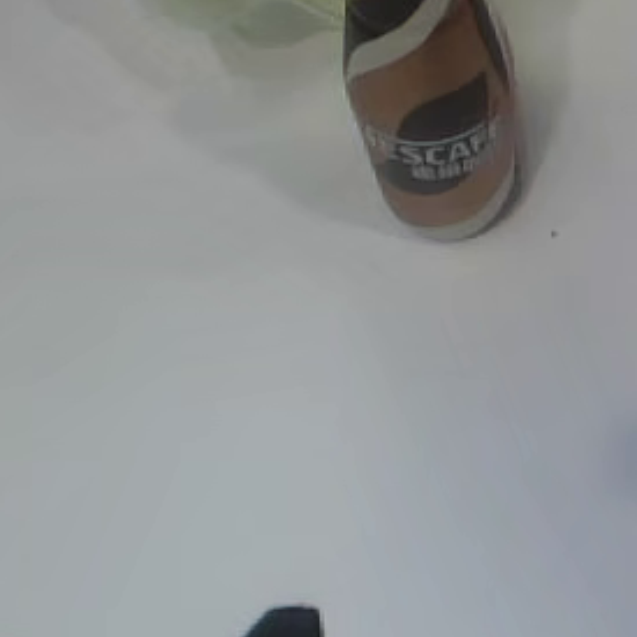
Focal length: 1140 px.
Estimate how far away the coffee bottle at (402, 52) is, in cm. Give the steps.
Real span ≈ 5.4 cm
Opposite edges: (343, 59), (507, 40)
Apparent span = √((507 - 343)² + (59 - 40)²) = 165 px
Depth = focal length × real span / apparent span = 1140 × 5.4 / 165 = 37.3 cm
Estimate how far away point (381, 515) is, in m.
0.402
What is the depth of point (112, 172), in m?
0.474
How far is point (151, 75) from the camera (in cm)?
49.1
